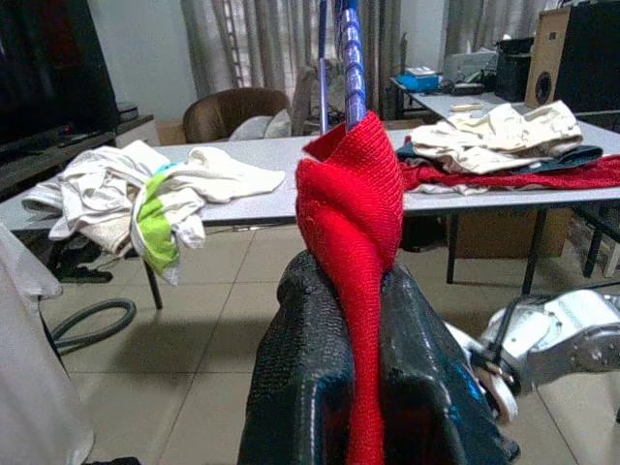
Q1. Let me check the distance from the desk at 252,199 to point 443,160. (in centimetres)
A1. approx. 44.6 cm

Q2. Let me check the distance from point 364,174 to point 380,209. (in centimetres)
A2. approx. 0.8 cm

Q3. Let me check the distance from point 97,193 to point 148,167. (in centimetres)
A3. approx. 13.1 cm

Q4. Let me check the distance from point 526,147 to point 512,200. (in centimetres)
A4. approx. 16.6 cm

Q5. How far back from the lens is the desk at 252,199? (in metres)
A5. approx. 0.911 m

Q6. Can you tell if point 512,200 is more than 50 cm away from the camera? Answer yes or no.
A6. yes

